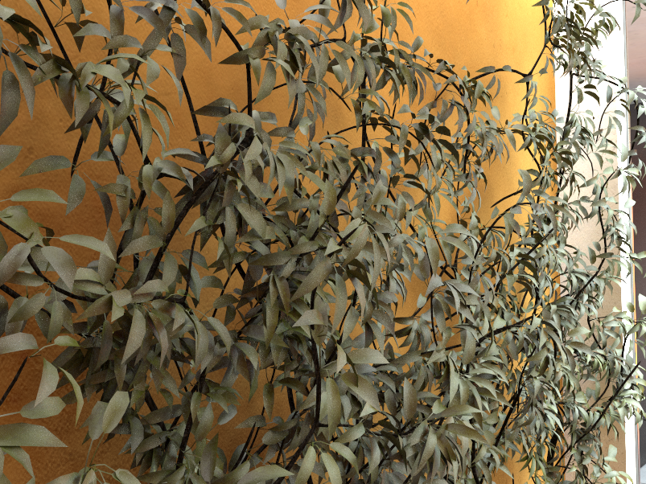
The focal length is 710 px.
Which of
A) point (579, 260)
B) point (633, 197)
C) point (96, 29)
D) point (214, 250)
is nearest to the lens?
point (96, 29)

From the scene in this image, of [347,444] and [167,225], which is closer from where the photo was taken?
[167,225]

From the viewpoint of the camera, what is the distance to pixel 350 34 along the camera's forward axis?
194 centimetres

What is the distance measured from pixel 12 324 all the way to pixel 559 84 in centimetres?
252

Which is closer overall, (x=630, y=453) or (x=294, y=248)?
(x=294, y=248)

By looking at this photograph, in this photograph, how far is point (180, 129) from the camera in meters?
1.50

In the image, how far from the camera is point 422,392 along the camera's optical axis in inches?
60.3

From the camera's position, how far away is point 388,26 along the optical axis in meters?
1.65

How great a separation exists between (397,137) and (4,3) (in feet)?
2.45

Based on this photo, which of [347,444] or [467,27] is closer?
[347,444]

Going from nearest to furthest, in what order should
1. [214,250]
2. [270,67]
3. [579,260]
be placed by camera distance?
1. [270,67]
2. [214,250]
3. [579,260]

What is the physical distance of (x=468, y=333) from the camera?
4.62ft

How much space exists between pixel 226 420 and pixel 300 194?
45 centimetres

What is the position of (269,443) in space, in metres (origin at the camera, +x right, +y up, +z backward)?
(-0.10, -0.36, -1.26)

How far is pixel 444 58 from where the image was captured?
2.30 m

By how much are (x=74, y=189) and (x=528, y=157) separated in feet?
6.60

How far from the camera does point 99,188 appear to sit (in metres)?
1.13

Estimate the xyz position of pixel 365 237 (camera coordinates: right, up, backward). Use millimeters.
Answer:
(62, 6, -1025)

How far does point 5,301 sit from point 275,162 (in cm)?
49

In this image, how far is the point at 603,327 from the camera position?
2518mm

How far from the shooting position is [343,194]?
139cm

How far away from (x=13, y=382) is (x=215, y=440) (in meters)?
0.32

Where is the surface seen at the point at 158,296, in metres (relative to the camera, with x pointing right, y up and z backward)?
(-0.25, -0.08, -1.08)
